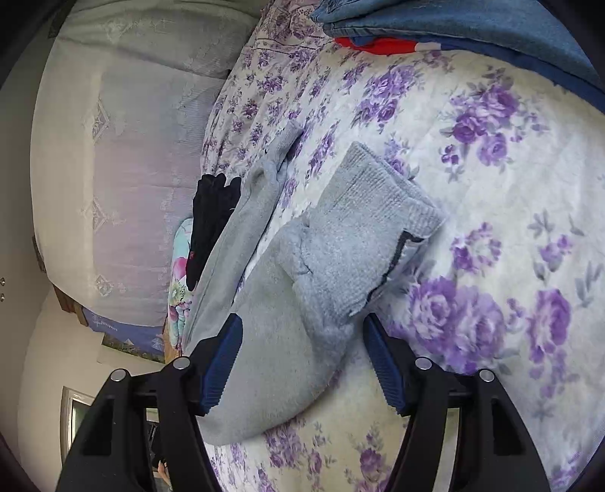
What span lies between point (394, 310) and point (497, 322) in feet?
0.164

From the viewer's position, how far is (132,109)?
20.45 inches

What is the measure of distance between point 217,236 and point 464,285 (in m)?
0.509

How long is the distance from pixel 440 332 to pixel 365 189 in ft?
0.253

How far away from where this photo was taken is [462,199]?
0.257 feet

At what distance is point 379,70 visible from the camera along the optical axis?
0.497 feet

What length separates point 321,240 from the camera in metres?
0.133

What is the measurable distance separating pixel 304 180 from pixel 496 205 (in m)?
0.191

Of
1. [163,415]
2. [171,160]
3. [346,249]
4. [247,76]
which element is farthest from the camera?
[171,160]

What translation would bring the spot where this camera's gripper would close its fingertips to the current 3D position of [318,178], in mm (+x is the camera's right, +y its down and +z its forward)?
(12, -108, 71)

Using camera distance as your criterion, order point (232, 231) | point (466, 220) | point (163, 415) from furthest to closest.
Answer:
point (232, 231) > point (466, 220) > point (163, 415)

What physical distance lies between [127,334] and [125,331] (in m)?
0.046

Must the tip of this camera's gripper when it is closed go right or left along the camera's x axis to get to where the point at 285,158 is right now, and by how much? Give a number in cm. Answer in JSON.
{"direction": "left", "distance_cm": 2.7}

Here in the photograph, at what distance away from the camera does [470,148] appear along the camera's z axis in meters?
0.075

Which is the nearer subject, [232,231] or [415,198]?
[415,198]

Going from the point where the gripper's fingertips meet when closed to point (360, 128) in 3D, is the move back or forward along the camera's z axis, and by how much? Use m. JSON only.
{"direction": "forward", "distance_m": 0.028}

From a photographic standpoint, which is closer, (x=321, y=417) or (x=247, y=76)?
(x=321, y=417)

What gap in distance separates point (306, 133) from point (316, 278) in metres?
0.225

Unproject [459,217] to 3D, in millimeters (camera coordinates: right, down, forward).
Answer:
(64, -17, 78)

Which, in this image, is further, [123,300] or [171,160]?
[123,300]

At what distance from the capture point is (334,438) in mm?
111

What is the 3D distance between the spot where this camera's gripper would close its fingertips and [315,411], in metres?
0.069

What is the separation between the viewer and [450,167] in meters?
0.085

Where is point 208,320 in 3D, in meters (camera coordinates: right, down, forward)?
(-0.190, 0.124, 0.420)

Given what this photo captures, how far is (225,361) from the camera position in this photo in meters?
0.089

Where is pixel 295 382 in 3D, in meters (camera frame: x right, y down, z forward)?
(-0.006, 0.083, 0.140)

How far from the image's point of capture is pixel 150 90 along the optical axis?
0.491 meters
